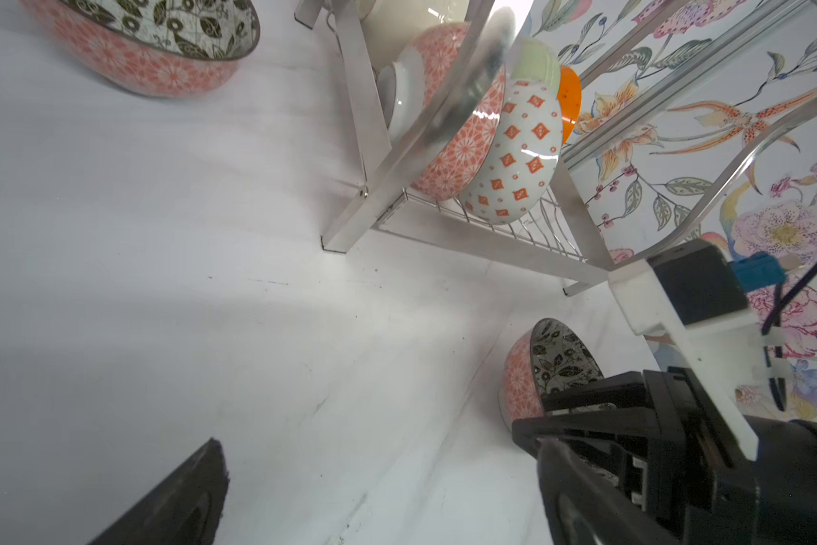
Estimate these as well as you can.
**Question:** If the image centre were the origin and the x-axis pointed left, would the pink bowl at (155, 72)'s x value be positive or negative?
[A] positive
[B] negative
**Answer:** A

**Question:** To reach the pink bowl at (155, 72) from the image centre, should the gripper move away from or towards the image's left edge?
[A] away from
[B] towards
**Answer:** B

